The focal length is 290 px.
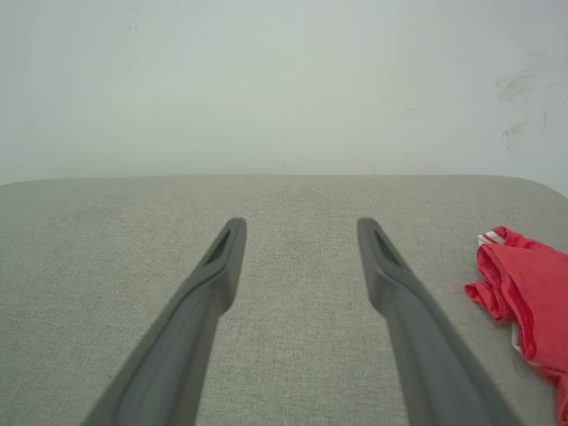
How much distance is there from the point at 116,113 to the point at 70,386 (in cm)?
62.3

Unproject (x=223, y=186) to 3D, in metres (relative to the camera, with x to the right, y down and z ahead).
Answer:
(-0.101, -0.046, 0.490)

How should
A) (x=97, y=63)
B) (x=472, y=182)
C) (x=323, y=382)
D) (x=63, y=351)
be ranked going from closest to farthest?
(x=323, y=382)
(x=63, y=351)
(x=472, y=182)
(x=97, y=63)

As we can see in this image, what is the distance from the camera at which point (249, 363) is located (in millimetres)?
230

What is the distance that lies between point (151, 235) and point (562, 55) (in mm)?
744

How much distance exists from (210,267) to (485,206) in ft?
1.355

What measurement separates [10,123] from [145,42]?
1.558 ft

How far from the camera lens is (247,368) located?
0.228 metres

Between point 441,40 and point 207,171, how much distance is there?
0.564 meters

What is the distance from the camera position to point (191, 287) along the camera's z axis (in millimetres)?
79

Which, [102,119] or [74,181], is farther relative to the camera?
[102,119]

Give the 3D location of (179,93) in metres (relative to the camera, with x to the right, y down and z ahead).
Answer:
(-0.225, -0.259, 0.631)

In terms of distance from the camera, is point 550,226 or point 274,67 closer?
point 550,226

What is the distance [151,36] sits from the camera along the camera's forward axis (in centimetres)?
57.9

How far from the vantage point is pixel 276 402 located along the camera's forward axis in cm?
20.7

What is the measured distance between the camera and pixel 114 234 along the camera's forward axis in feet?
1.286

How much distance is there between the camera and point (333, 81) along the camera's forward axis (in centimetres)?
56.3

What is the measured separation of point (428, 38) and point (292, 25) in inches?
9.78

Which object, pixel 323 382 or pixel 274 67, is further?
pixel 274 67

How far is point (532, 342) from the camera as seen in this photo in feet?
0.625

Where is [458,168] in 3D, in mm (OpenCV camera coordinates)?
(381, -98, 608)

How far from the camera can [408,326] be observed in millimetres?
68

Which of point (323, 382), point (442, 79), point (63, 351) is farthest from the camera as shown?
point (442, 79)
